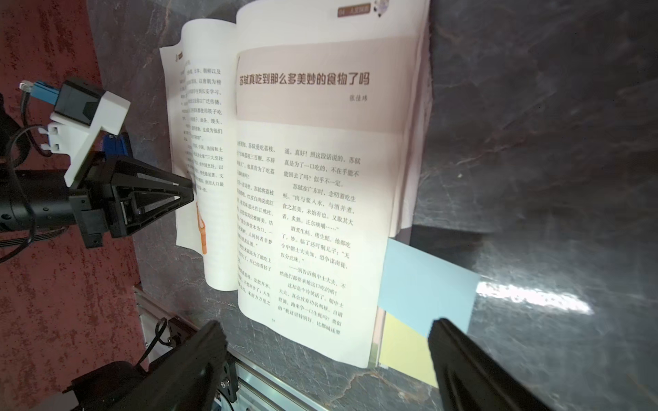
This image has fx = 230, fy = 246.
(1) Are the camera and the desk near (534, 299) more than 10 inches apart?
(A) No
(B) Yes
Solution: (A) No
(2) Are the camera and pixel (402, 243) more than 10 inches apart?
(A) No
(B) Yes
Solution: (A) No
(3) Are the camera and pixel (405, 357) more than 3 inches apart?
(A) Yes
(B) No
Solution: (A) Yes
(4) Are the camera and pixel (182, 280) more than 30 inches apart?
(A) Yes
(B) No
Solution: (B) No
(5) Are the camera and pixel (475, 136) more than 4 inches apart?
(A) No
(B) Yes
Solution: (B) Yes
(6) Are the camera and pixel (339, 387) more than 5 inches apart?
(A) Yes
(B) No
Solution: (A) Yes
